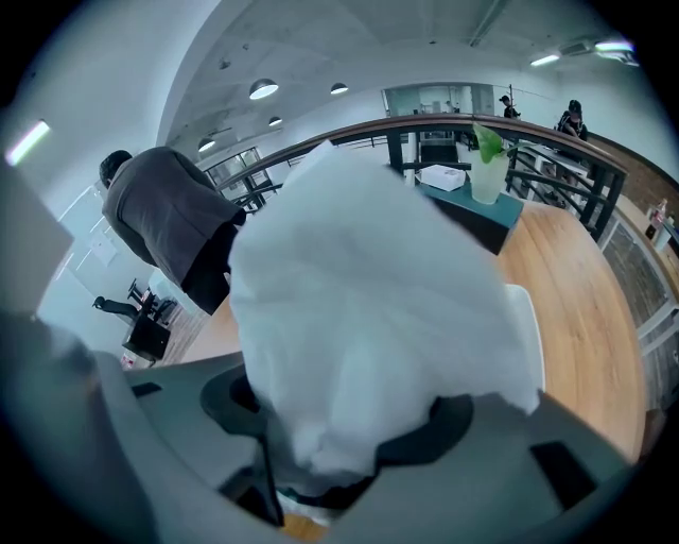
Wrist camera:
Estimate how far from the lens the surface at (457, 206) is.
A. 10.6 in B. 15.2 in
A. 10.6 in
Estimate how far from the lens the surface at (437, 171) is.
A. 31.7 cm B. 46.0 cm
A. 31.7 cm
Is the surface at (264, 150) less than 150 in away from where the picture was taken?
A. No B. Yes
A. No
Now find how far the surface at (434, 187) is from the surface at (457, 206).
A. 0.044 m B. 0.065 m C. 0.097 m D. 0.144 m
C. 0.097 m
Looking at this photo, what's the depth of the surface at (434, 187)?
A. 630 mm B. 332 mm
B. 332 mm
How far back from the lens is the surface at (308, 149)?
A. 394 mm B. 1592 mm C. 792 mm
C. 792 mm
